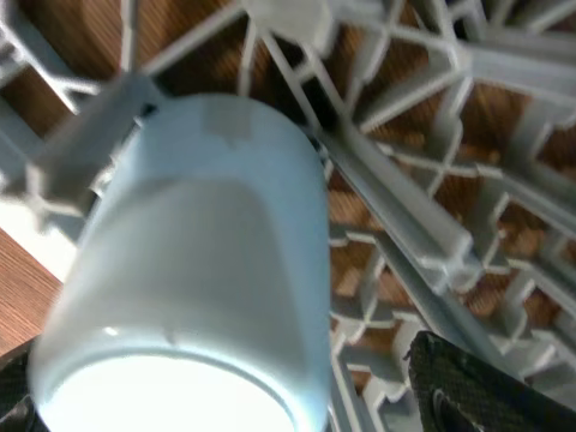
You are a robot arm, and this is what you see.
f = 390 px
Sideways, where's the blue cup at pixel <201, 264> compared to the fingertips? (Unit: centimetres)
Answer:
About 0.6 centimetres left.
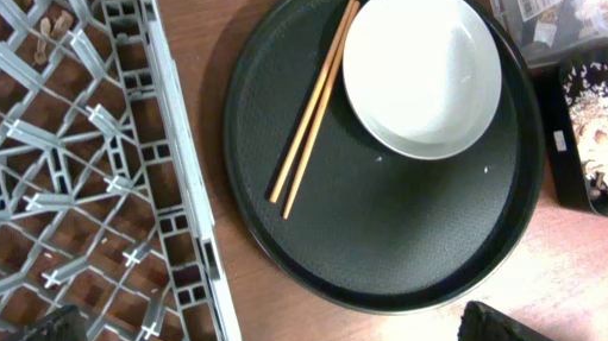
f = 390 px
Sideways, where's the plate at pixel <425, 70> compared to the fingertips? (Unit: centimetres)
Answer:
About 16.5 centimetres right.
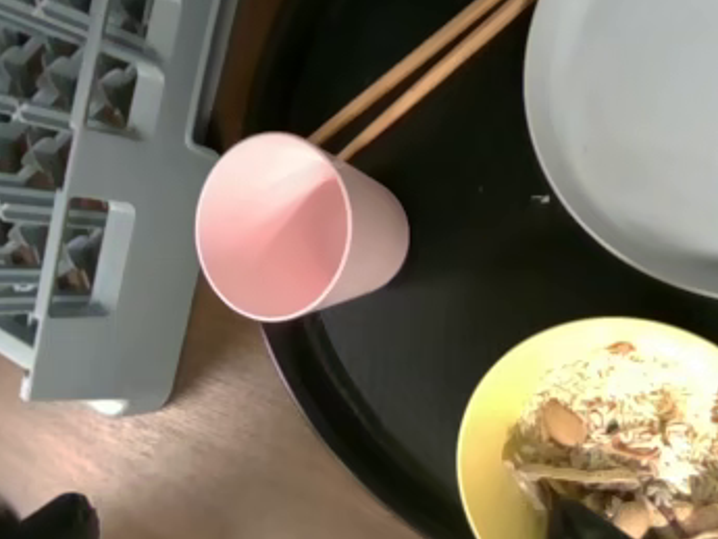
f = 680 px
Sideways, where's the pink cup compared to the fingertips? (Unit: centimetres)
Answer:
About 1.4 centimetres left.
